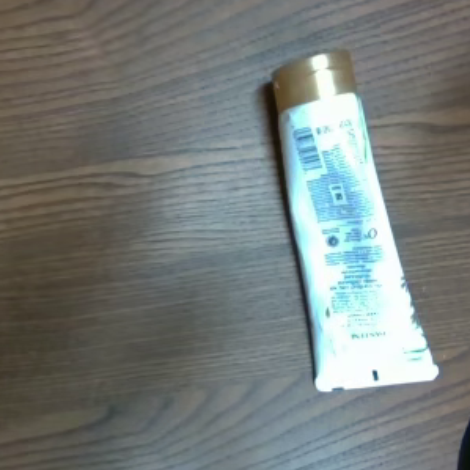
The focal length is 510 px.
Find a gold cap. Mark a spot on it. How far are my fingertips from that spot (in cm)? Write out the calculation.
Where the fingertips would meet: pixel (176, 441), depth ≈ 9.5 cm
Gold cap: pixel (313, 77), depth ≈ 29.3 cm
Ahead = object depth - fingertip depth = 29.3 - 9.5 = 19.8 cm
Right of the fingertips ≈ 7.7 cm
Down from the fingertips ≈ -13.9 cm
Straight-line distance = √(ahead² + right² + down²) = √(19.8² + 7.7² + (-13.9)²) = 25.4 cm
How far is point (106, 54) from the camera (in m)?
0.331
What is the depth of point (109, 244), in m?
0.341
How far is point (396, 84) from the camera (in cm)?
33.8
